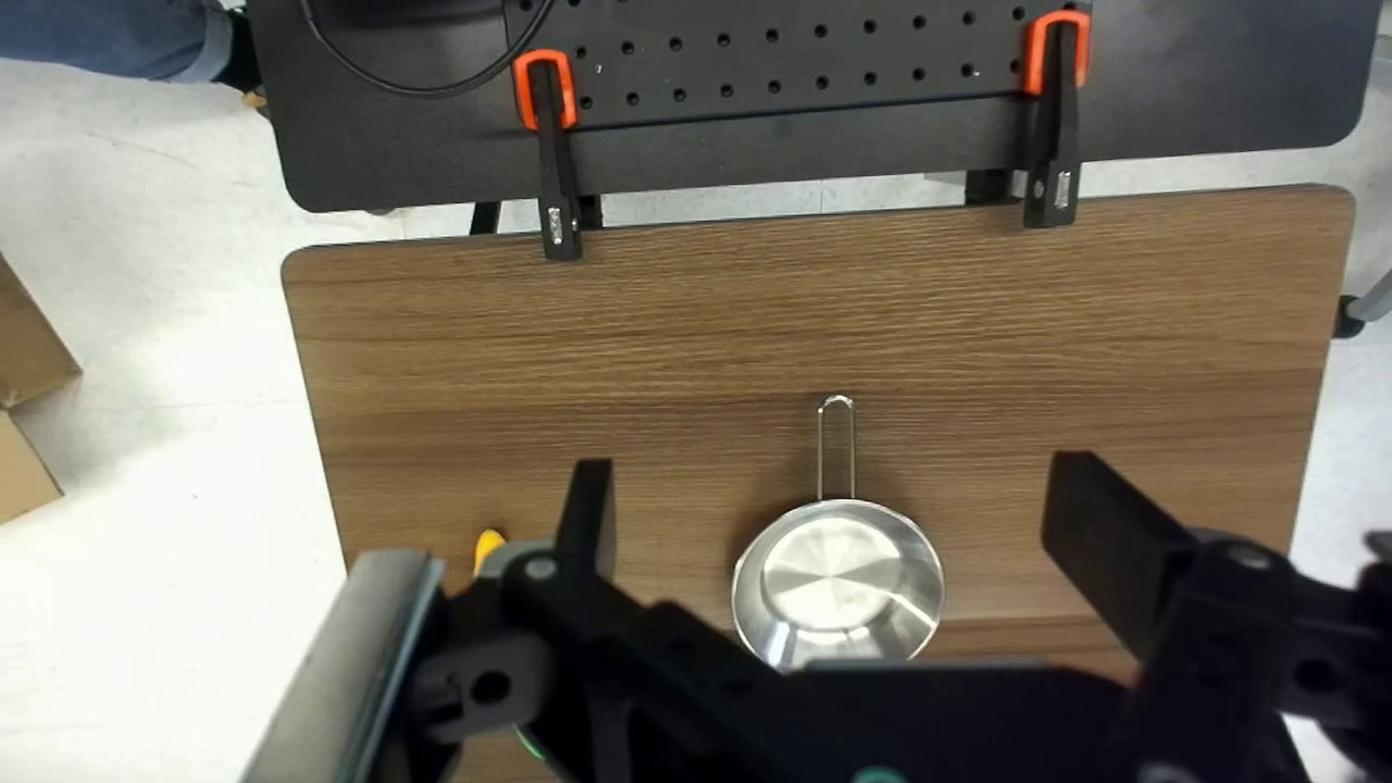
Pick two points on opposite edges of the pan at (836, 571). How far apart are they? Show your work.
Actual size ≈ 12.1 cm
Edge pixels: (780, 515), (943, 601)
Size in pixels = √((943 − 780)² + (601 − 515)²) = 184 px
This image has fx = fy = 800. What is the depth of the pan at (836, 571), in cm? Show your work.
Distance from the camera = focal length × actual size / size in pixels = 800 × 12.1 / 184 = 52.6 cm
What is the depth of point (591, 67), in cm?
41.8
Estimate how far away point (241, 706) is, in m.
1.46
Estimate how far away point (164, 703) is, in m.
1.46
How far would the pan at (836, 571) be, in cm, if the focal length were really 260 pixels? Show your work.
Distance from the camera = focal length × actual size / size in pixels = 260 × 12.1 / 184 = 17.1 cm
